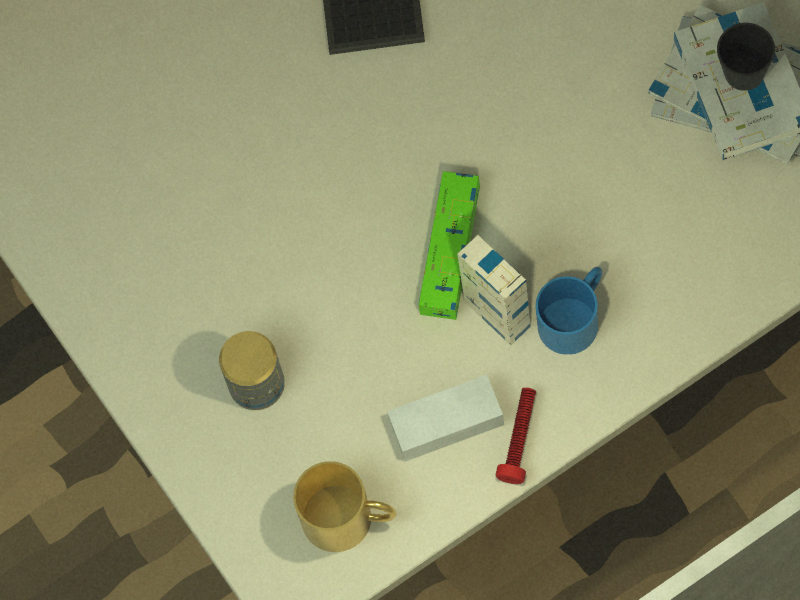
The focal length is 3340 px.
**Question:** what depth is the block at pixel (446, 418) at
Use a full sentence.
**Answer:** From where the picture was taken, the block at pixel (446, 418) is about 4.28 m away.

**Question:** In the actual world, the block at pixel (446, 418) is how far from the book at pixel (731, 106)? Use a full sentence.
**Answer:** In the real scene, the block at pixel (446, 418) and the book at pixel (731, 106) are separated by 0.57 m, point to point.

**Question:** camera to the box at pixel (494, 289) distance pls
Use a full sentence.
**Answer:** From where the picture was taken, the box at pixel (494, 289) is about 4.19 m away.

